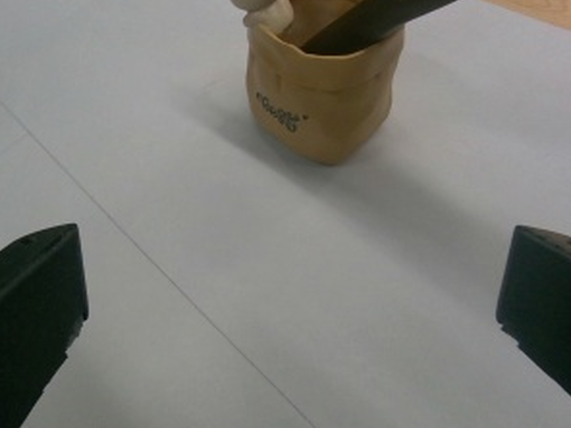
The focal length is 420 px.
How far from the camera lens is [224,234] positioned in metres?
0.23

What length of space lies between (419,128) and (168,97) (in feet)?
0.55

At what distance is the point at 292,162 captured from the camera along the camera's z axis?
0.25 meters

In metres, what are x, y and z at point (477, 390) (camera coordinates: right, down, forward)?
(0.081, 0.075, 0.183)

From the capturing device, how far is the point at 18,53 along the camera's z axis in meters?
0.33

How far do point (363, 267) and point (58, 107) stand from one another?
24.3cm

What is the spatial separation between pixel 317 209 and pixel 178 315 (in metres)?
0.09

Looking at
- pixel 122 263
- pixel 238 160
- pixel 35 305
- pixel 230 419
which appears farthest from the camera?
pixel 238 160

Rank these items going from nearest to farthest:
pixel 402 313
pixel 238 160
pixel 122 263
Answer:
pixel 402 313 < pixel 122 263 < pixel 238 160

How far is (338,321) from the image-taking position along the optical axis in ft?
0.66

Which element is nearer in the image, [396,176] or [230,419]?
[230,419]

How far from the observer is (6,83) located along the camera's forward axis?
1.018 ft

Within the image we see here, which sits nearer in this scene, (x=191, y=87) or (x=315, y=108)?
(x=315, y=108)

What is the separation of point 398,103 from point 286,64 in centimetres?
10.2

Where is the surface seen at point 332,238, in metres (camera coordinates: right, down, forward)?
(0.024, 0.013, 0.224)

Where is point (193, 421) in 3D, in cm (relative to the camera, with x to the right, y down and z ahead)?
(-4.0, 9.1, 18.0)

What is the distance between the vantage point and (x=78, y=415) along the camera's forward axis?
7.20 inches

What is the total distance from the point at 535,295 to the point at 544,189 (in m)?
0.17

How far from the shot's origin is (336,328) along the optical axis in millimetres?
199

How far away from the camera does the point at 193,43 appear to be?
31.8 centimetres

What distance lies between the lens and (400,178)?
241 millimetres

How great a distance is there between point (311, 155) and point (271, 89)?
43mm

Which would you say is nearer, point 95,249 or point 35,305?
point 35,305
